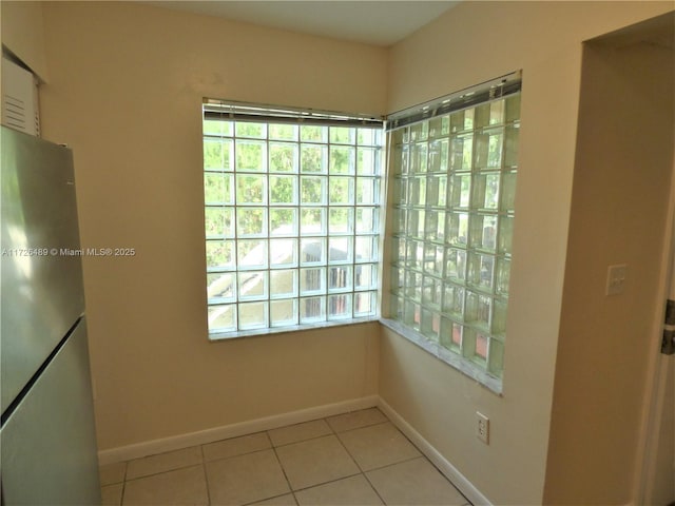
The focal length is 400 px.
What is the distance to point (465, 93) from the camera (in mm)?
1727

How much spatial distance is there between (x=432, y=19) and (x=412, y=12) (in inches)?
4.9

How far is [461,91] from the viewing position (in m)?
1.76

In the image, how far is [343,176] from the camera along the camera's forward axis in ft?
7.66

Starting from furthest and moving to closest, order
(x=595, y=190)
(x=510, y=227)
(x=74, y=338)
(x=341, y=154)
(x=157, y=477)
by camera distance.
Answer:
(x=341, y=154) → (x=157, y=477) → (x=510, y=227) → (x=595, y=190) → (x=74, y=338)

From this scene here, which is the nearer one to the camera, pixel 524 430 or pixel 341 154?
pixel 524 430

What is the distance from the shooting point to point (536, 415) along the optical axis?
4.86 ft

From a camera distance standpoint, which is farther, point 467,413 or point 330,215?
point 330,215

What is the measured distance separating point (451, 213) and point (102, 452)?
209cm

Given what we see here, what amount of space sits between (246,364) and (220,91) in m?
1.43

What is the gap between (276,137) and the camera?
7.13 feet

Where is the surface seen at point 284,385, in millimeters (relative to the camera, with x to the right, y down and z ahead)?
(-309, 767, 2346)

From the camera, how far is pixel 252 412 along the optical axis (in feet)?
7.55

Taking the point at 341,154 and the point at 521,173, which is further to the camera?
the point at 341,154

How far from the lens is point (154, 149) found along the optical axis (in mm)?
1912

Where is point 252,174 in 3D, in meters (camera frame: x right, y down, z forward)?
(-0.45, -0.41, 2.14)

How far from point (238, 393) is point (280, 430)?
1.10 ft

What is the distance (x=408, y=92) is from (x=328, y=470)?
6.47 feet

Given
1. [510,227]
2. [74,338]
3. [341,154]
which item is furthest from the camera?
[341,154]

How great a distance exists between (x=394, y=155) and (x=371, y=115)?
0.86 feet

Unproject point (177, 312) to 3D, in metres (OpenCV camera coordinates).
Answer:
(-0.82, 0.30, 2.06)

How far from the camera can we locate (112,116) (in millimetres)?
1837

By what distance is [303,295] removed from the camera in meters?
2.36
